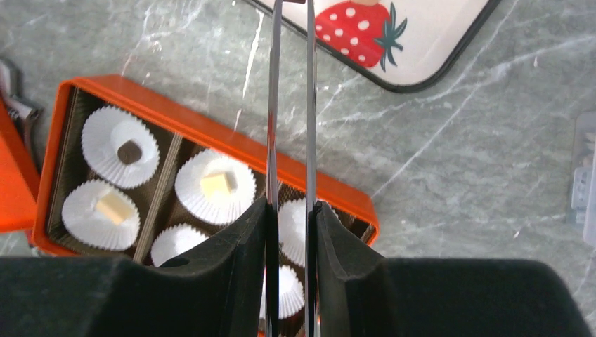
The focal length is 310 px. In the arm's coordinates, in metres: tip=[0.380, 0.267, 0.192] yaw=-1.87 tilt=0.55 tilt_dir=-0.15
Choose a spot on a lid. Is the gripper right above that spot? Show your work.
Lid: at (19, 177)
Spot straight below the gripper: (315, 129)
Gap right in the image ≈ -0.323 m
Gap up in the image ≈ -0.050 m
Image right, in the arm's axes = (cos(yaw), sin(yaw)) = (cos(-1.87), sin(-1.87)) = (-0.295, -0.956)
Image up, in the arm's axes = (-sin(yaw), cos(yaw)) = (0.956, -0.295)
Move = gap right × image right + gap up × image up = -0.323 × (-0.295, -0.956) + (-0.050) × (0.956, -0.295) = (0.047, 0.324) m
Target = tip + move = (0.380, 0.267) + (0.047, 0.324) = (0.427, 0.591) m
Distance to move = √(0.047² + 0.324²) = 0.327 m
Lined up (within 0.02 m)? 0.327 ≥ 0.02, so no
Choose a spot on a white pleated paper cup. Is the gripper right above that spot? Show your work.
White pleated paper cup: at (112, 128)
Spot straight below the gripper: (315, 129)
Gap right in the image ≈ -0.216 m
Gap up in the image ≈ 0.001 m
Image right, in the arm's axes = (cos(yaw), sin(yaw)) = (cos(-1.87), sin(-1.87)) = (-0.295, -0.956)
Image up, in the arm's axes = (-sin(yaw), cos(yaw)) = (0.956, -0.295)
Move = gap right × image right + gap up × image up = -0.216 × (-0.295, -0.956) + 0.001 × (0.956, -0.295) = (0.065, 0.206) m
Target = tip + move = (0.380, 0.267) + (0.065, 0.206) = (0.445, 0.473) m
Distance to move = √(0.065² + 0.206²) = 0.216 m
Lined up (within 0.02 m)? 0.216 ≥ 0.02, so no
